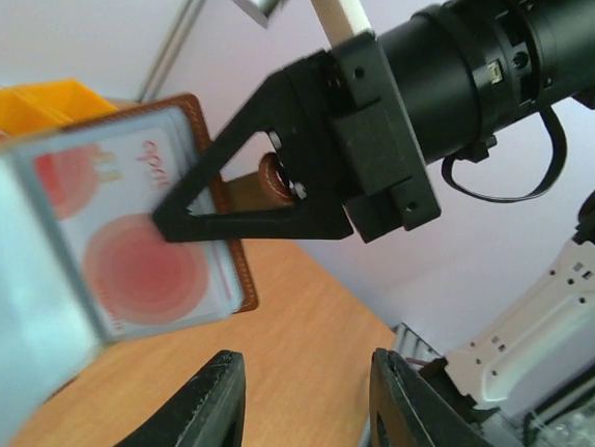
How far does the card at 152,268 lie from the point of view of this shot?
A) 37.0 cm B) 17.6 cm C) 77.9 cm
B
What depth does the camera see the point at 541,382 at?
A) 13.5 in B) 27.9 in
B
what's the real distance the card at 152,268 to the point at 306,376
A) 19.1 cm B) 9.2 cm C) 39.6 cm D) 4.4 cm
C
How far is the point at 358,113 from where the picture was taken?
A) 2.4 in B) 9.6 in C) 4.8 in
C
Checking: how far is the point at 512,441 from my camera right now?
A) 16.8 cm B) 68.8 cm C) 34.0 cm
B
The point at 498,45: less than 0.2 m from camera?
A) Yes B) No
A
